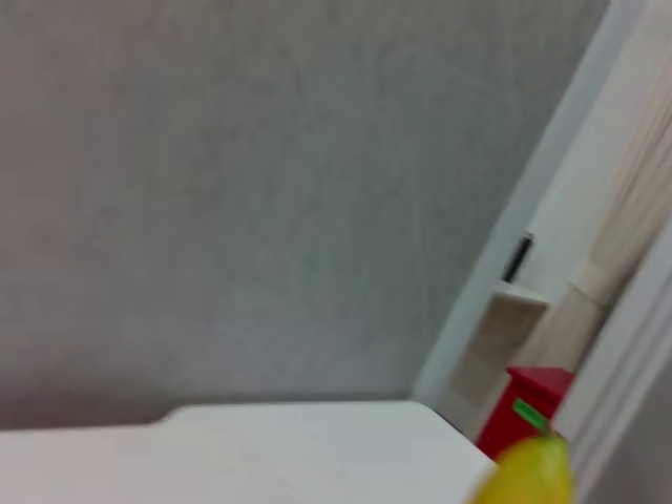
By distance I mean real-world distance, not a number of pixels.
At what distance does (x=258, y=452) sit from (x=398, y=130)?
1.025 ft

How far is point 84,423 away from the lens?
1.682 ft

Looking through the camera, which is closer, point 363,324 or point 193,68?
point 193,68

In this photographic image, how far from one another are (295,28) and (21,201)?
225mm

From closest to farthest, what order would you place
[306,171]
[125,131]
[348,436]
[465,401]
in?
[125,131] < [306,171] < [348,436] < [465,401]

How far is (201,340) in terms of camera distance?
1.834 ft

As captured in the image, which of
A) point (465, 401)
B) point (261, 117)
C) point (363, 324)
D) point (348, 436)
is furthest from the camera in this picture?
point (465, 401)

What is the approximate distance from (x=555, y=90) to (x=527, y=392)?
1.162 metres

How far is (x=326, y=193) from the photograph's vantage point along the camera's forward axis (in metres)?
0.574

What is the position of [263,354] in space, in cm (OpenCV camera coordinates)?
(-6.4, 9.7, 62.0)

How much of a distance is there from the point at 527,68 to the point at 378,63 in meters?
0.220

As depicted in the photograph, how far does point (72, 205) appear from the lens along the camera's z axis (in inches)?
16.69

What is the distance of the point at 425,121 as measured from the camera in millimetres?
613

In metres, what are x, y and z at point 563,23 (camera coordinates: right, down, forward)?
(0.247, -0.245, 0.683)

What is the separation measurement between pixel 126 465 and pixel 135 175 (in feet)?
0.662

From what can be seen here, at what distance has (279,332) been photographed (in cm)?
62.2

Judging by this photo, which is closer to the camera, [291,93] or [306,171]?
[291,93]

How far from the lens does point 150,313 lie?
20.09 inches

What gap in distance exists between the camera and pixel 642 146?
2.007 meters

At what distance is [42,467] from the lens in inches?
16.15

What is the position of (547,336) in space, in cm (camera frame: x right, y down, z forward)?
(74.3, 27.8, 218.7)

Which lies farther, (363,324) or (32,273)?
(363,324)

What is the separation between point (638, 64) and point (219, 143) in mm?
1959
